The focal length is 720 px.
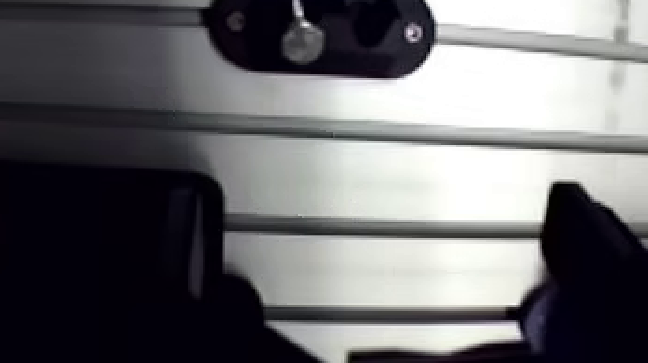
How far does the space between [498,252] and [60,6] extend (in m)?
0.26

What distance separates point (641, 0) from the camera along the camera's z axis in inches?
13.50

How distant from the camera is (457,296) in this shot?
1.244 ft

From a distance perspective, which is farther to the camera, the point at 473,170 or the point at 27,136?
the point at 473,170

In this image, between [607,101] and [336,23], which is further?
[607,101]

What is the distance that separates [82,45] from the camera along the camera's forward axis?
1.040 ft

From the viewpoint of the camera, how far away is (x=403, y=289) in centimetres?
37.4

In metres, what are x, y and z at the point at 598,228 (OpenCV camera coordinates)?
(0.060, 0.011, 0.148)

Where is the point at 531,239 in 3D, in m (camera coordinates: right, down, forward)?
(0.113, 0.032, 0.376)

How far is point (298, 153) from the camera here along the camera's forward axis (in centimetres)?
34.5

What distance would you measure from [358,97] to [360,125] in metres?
0.02

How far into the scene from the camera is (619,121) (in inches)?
14.22

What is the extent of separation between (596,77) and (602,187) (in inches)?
2.39

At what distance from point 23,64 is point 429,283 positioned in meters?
0.23

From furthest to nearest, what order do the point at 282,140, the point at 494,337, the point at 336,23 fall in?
the point at 494,337 → the point at 282,140 → the point at 336,23

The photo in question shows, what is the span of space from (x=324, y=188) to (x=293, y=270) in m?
0.05

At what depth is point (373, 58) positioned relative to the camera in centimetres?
32.6

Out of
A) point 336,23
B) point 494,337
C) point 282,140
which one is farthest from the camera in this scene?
point 494,337

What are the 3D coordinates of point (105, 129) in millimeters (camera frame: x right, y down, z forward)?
(-104, -24, 331)

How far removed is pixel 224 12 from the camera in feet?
1.03

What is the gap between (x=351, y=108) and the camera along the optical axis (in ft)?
1.12

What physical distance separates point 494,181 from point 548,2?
0.310 ft

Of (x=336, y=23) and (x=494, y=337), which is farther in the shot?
(x=494, y=337)
